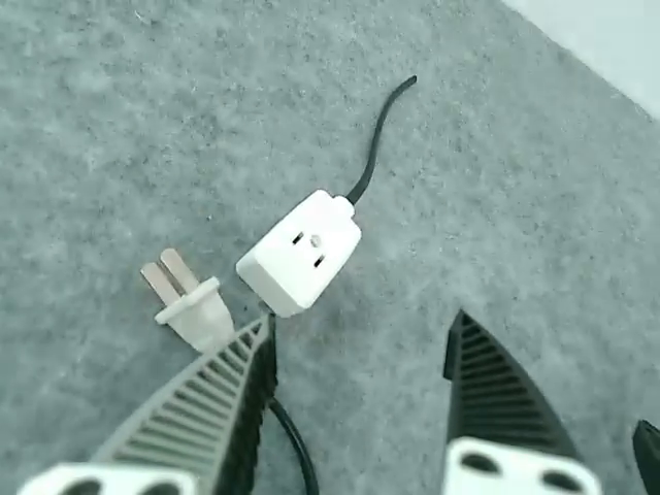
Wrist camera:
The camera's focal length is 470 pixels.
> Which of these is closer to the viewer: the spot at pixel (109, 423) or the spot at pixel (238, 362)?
The spot at pixel (238, 362)
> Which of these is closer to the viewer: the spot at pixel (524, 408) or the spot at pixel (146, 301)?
The spot at pixel (524, 408)
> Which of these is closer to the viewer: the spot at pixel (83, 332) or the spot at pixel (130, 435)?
The spot at pixel (130, 435)
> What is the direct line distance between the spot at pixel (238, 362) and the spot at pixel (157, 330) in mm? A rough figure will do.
64 mm
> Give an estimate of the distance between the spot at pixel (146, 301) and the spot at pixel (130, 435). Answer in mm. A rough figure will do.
79 mm
